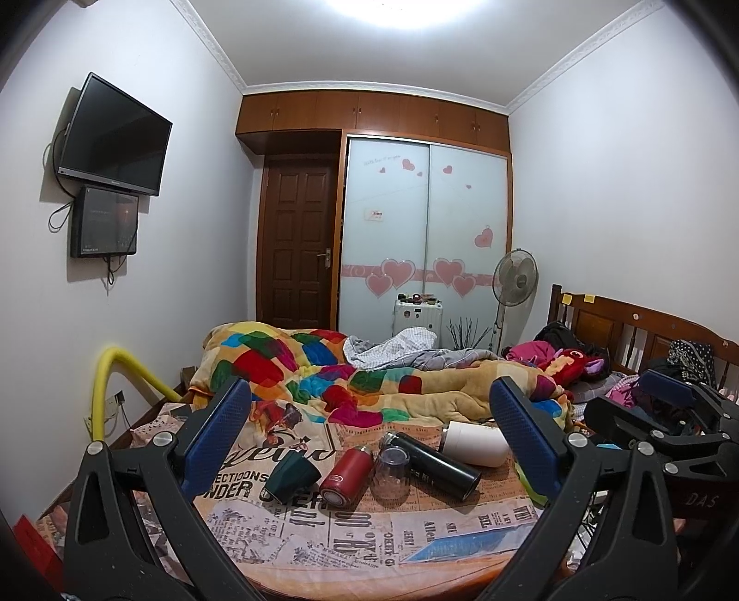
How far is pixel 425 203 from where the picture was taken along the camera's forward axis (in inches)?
88.43

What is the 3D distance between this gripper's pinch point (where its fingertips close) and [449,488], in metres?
0.399

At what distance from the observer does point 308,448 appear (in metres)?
0.612

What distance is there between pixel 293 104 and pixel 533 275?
8.044 feet

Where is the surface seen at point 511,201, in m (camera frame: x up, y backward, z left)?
(0.876, -2.237, -1.273)

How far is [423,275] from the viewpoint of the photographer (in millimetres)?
2328

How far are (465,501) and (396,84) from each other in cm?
276.9

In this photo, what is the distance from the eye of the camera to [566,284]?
1531mm

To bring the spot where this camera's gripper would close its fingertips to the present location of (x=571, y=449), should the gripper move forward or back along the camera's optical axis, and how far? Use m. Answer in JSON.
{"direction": "back", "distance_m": 0.072}

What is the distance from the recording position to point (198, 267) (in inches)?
70.92

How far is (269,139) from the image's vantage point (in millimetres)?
2258

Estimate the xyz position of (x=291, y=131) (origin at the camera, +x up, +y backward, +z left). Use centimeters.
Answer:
(145.7, -211.7, 69.2)

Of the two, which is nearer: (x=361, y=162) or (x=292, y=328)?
(x=361, y=162)

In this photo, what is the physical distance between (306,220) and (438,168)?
1415 mm

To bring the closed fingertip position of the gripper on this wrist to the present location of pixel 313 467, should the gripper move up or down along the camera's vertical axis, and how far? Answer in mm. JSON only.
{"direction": "down", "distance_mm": 240}

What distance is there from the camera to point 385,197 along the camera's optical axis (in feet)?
7.332

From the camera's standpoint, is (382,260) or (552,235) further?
(382,260)

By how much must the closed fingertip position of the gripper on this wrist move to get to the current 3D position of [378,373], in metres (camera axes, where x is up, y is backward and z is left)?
(-0.241, -0.891, -0.029)

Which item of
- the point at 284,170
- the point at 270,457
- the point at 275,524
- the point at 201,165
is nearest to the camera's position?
the point at 275,524

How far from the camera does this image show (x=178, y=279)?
154.7cm

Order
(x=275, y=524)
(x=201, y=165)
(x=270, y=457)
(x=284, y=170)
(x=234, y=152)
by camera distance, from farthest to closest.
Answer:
(x=284, y=170)
(x=234, y=152)
(x=201, y=165)
(x=270, y=457)
(x=275, y=524)

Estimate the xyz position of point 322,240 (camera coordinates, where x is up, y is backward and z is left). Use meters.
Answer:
(0.590, -2.843, 0.486)

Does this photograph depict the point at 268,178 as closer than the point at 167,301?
No

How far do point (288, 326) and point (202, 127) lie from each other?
213.9cm

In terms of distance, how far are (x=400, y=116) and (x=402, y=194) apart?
2.386 feet

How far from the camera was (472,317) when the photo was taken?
236.3 cm

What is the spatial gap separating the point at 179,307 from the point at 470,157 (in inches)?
101.73
